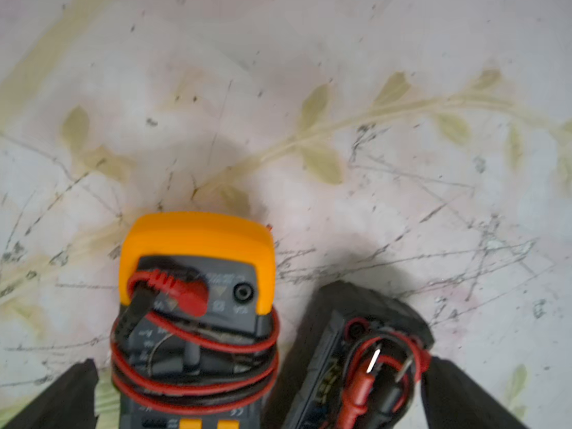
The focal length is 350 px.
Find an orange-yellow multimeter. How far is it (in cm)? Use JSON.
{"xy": [194, 358], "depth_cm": 14.3}
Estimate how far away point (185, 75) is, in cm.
16.4
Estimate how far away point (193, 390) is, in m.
0.14
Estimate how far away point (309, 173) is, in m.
0.18
